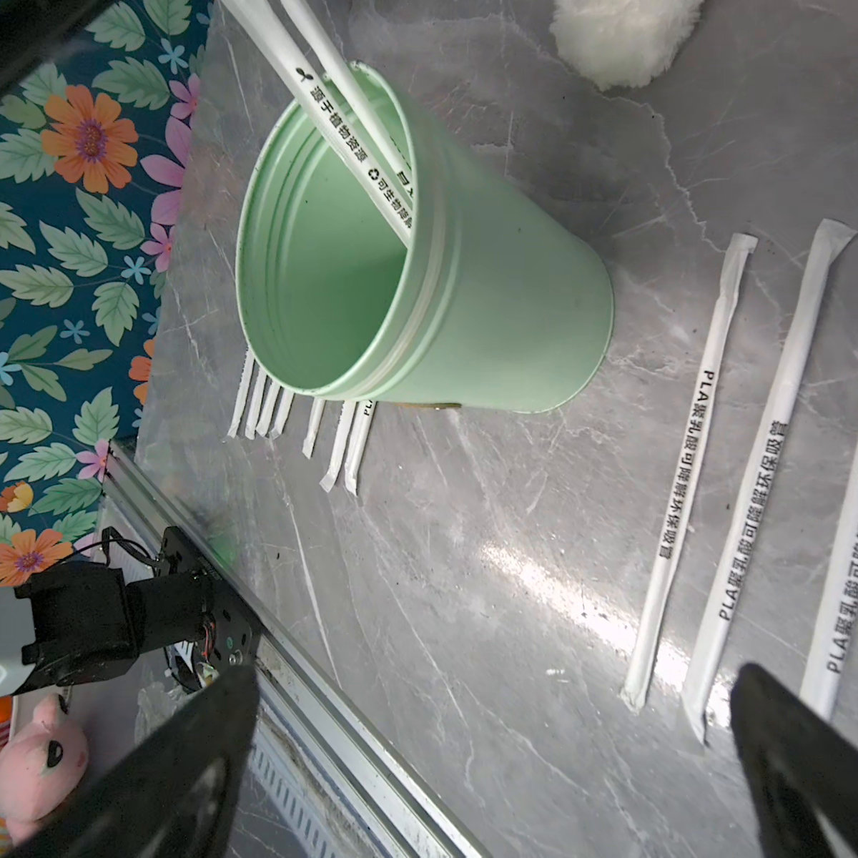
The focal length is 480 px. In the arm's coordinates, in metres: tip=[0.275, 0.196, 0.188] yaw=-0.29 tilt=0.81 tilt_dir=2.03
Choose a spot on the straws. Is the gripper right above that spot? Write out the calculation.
Straws: at (769, 475)
Where the gripper would land: (687, 560)
Error right in the picture ≈ 0.037 m
Error up in the picture ≈ 0.040 m
Picture right, in the arm's axes = (cos(yaw), sin(yaw)) = (cos(-0.29), sin(-0.29)) = (0.958, -0.286)
Picture up, in the arm's axes = (-sin(yaw), cos(yaw)) = (0.286, 0.958)
Move = error right * picture right + error up * picture up = 0.037 * (0.958, -0.286) + 0.040 * (0.286, 0.958) = (0.047, 0.028) m
New position = tip + move = (0.275, 0.196) + (0.047, 0.028) = (0.322, 0.224) m
Distance to move = sqrt(0.047^2 + 0.028^2) = 0.055 m
Lined up (within 0.02 m)? 0.055 >= 0.02, so no
